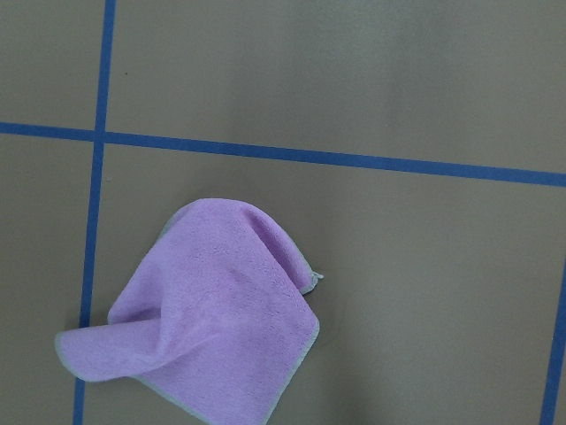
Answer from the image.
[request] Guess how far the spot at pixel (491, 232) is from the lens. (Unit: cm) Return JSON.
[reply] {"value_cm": 32.3}
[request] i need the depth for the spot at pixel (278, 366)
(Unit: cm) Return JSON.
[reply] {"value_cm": 34.9}
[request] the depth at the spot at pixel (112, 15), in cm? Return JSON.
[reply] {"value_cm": 35.8}
